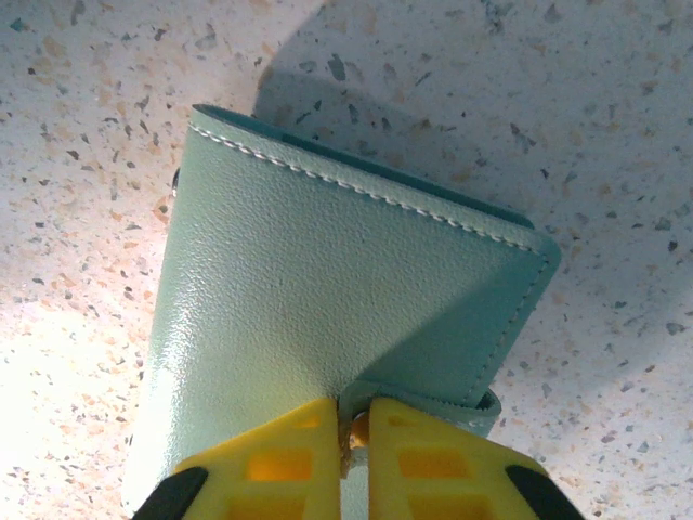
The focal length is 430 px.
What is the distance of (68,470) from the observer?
13.4cm

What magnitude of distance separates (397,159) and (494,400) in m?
0.06

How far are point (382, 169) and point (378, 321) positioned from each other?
1.22 inches

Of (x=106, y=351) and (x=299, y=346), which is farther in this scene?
(x=106, y=351)

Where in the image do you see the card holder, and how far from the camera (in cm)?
(325, 282), 8.2 cm

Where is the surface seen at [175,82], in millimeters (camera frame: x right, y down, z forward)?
(-36, -38, 89)

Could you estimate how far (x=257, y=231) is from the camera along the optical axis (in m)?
0.08

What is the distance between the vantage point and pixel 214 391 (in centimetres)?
9.3

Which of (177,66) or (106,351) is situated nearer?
(177,66)

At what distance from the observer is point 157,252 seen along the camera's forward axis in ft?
0.34

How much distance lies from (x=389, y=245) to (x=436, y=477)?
0.04 m

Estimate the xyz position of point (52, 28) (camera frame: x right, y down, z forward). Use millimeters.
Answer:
(-61, -49, 87)

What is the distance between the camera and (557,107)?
8.5cm

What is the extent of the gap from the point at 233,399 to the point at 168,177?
52 mm

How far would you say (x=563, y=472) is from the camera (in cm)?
11.7

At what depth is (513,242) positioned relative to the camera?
0.08m

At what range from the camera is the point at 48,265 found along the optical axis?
108mm
